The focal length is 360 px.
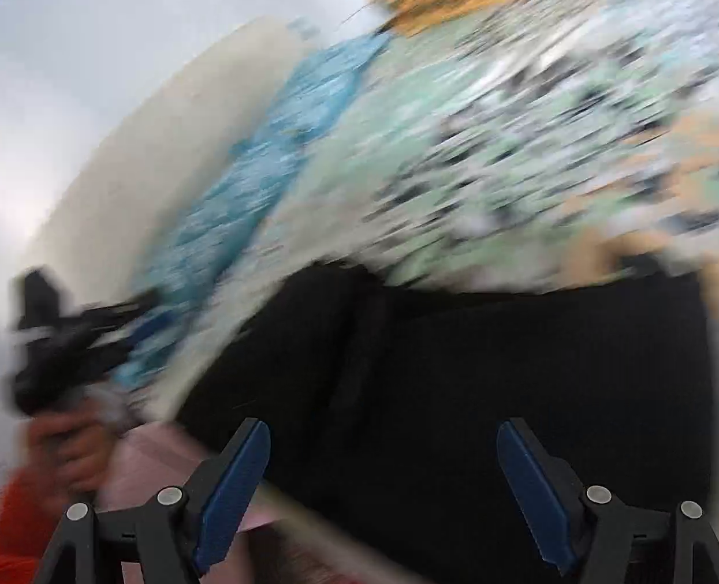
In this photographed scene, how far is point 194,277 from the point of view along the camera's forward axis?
0.763 meters

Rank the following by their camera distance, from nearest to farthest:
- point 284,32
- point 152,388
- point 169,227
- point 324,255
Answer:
point 324,255 → point 152,388 → point 169,227 → point 284,32

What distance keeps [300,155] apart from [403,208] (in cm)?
60.9

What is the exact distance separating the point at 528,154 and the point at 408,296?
18.6 cm

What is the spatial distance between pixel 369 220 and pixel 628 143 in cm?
30.9

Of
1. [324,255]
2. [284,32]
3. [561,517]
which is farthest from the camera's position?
[284,32]

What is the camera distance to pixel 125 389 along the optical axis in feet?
2.444

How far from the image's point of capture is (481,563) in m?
0.128

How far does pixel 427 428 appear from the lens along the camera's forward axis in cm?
19.6

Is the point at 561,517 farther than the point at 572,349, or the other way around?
the point at 572,349

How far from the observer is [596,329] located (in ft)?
0.518

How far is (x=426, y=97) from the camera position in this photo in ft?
1.842

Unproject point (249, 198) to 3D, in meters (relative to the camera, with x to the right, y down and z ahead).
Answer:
(-0.273, -0.235, 0.840)

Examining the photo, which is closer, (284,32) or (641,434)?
(641,434)

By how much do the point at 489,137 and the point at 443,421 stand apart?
32.4 centimetres

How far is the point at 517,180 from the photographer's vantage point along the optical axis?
287 mm

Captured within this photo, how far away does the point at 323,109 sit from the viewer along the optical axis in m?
0.951

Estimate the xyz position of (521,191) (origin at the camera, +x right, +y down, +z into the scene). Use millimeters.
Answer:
(137, -89, 276)

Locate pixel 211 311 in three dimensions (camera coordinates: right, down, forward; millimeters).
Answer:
(-312, 35, 707)

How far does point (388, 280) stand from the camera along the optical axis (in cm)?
32.9

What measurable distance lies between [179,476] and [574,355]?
44.2 cm

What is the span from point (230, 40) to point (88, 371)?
4.912 feet
